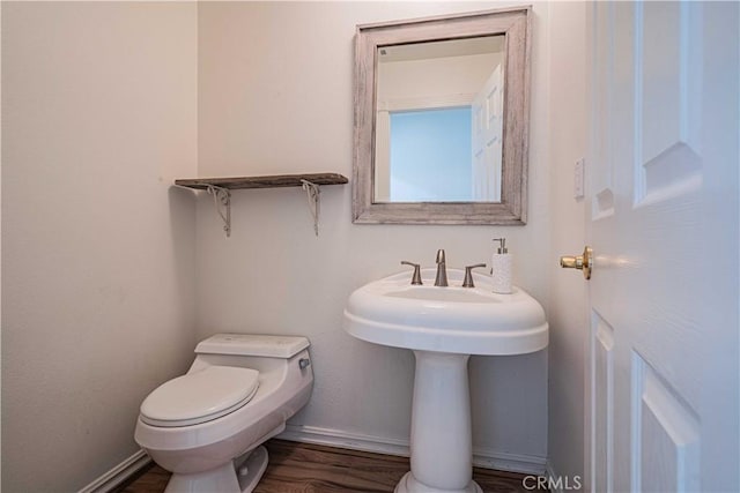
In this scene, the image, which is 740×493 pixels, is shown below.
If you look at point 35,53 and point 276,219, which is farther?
point 276,219

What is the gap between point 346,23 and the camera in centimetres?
156

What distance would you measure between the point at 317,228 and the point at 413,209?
44cm

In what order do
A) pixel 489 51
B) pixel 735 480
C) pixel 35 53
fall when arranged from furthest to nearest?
pixel 489 51 → pixel 35 53 → pixel 735 480

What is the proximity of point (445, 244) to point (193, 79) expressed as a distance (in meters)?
1.43

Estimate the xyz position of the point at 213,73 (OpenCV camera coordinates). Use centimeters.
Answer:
(-76, -84, 171)

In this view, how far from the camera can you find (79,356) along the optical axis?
1.19 meters

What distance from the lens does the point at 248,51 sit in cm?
167

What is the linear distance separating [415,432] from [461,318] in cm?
48

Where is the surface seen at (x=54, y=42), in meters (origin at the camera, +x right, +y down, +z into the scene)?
(-0.99, -0.64, 1.11)

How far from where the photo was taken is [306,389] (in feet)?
5.07

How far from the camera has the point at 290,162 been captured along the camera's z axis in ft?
5.36

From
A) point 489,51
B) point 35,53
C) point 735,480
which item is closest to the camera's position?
point 735,480

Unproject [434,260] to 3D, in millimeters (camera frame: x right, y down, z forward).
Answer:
(268, 58, 1477)

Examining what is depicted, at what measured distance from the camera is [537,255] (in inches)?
54.6

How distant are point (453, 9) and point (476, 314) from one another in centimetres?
126

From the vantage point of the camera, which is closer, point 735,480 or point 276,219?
point 735,480

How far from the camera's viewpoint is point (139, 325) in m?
1.42

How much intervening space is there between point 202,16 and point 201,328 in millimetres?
1521

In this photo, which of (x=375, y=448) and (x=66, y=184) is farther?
(x=375, y=448)

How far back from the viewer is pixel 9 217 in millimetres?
1001

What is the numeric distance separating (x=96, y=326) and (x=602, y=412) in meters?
1.50

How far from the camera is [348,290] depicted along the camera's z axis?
157cm
